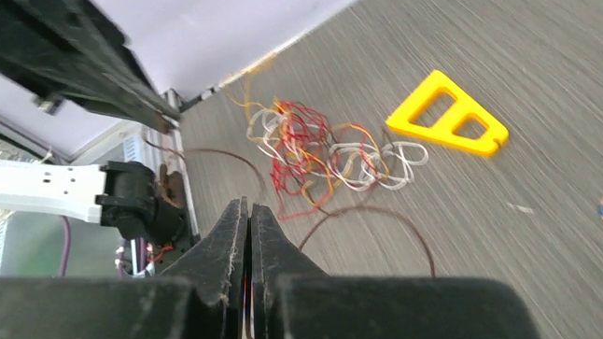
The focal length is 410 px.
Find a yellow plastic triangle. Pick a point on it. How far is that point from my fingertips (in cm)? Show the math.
Where the fingertips would meet: at (248, 211), depth ≈ 14.9 cm
Yellow plastic triangle: at (437, 85), depth ≈ 50.8 cm
Forward = object depth − fingertip depth = 50.8 − 14.9 = 35.9 cm
Right of the fingertips ≈ 23.1 cm
Down from the fingertips ≈ -11.8 cm
Total distance = √(forward² + right² + down²) = √(35.9² + 23.1² + (-11.8)²) = 44.3 cm
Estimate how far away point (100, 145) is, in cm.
84.4
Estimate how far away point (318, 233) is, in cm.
50.9
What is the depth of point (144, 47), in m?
0.730
